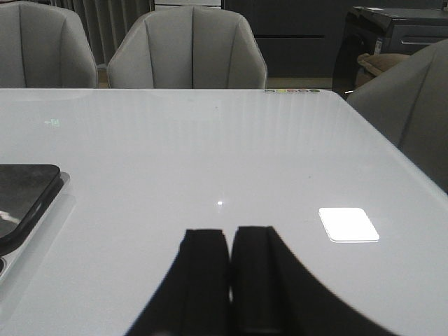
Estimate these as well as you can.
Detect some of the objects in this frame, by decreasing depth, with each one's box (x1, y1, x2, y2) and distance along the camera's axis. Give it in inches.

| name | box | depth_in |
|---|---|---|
| brown cushion | [358, 53, 410, 76] | 59.8 |
| gray chair | [108, 6, 267, 89] | 44.1 |
| gray chair | [0, 1, 97, 88] | 42.2 |
| gray chair | [347, 40, 448, 191] | 29.8 |
| white square | [319, 208, 379, 242] | 16.3 |
| black and silver device | [0, 164, 64, 255] | 15.2 |

